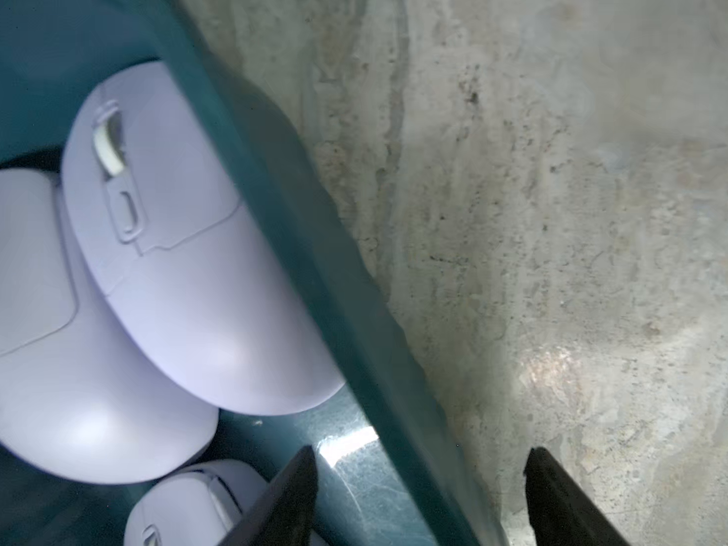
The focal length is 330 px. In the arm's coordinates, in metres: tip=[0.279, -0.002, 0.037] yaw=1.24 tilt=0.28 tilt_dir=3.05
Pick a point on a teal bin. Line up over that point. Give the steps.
Teal bin: pixel (20, 514)
Where the gripper would land: (421, 402)
Offset right in the image ≈ -0.132 m
Offset up in the image ≈ -0.025 m
Image right, in the arm's axes = (cos(yaw), sin(yaw)) = (cos(1.24), sin(1.24)) = (0.325, 0.946)
Image up, in the arm's axes = (-sin(yaw), cos(yaw)) = (-0.946, 0.325)
Move = offset right × image right + offset up × image up = -0.132 × (0.325, 0.946) + (-0.025) × (-0.946, 0.325) = (-0.019, -0.133) m
New position = tip + move = (0.279, -0.002) + (-0.019, -0.133) = (0.260, -0.135) m
Length of the move = √((-0.019)² + (-0.133)²) = 0.134 m
Lined up to begin with (within 0.02 m)? 0.134 ≥ 0.02, so no
